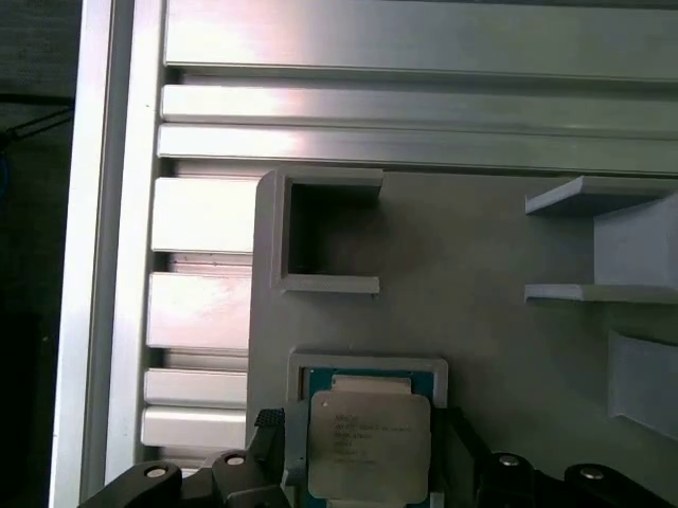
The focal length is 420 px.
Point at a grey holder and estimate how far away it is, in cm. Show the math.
Pixel: (631, 212)
Endpoints: (601, 178), (601, 301)
Apparent size = 301 - 178 = 123 px
Real size ≈ 3.8 cm
Depth = focal length × real size / apparent size = 420 × 3.8 / 123 = 13.0 cm
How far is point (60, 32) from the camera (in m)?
1.08
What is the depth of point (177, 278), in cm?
17.4
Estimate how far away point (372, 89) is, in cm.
17.9
